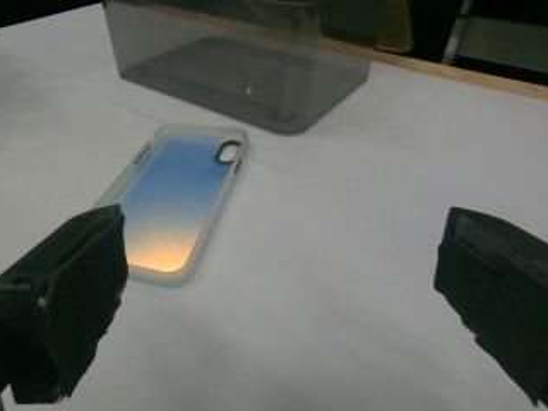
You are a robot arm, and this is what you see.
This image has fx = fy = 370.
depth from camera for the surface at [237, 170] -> The surface at [237, 170] is at a depth of 0.267 meters.
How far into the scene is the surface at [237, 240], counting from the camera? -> The surface at [237, 240] lies at roughly 0.215 meters from the camera.
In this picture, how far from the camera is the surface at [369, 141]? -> Along the camera's viewing axis, the surface at [369, 141] is 0.304 meters out.
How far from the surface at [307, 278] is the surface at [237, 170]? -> Going straight from the surface at [237, 170] to the surface at [307, 278] covers 0.104 meters.
